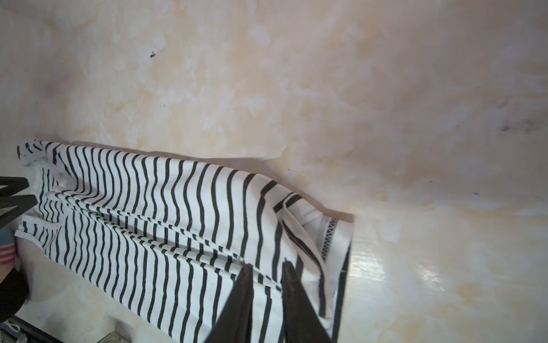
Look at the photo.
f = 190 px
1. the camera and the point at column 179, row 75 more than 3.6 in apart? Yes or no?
yes
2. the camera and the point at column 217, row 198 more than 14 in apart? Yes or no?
no
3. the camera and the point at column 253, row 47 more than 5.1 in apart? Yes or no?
yes
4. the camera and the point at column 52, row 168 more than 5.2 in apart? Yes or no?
yes
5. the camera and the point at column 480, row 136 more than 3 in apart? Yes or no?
yes
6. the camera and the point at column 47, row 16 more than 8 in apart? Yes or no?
yes
